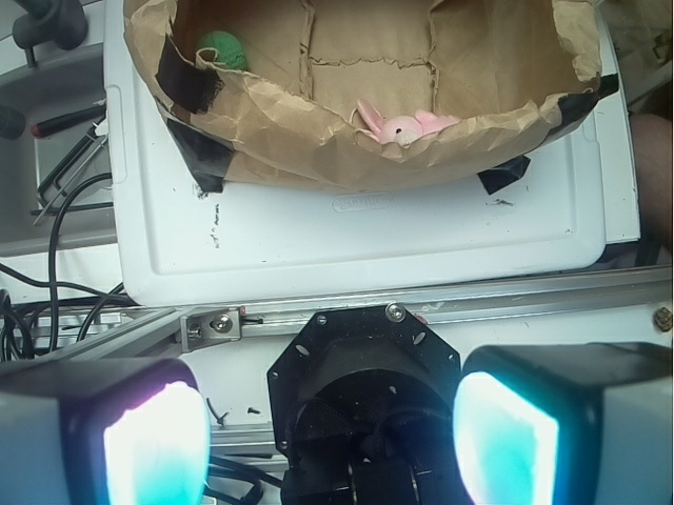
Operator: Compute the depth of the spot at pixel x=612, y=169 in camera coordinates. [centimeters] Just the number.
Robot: 28.9
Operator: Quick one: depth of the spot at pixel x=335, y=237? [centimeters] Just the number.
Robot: 29.4
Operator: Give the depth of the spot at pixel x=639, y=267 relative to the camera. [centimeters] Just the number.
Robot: 28.5
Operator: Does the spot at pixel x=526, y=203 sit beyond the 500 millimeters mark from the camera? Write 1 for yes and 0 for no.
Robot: 0
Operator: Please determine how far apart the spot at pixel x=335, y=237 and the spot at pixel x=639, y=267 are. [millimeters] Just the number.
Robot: 274
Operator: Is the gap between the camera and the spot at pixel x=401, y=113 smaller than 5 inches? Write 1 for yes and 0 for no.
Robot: 0
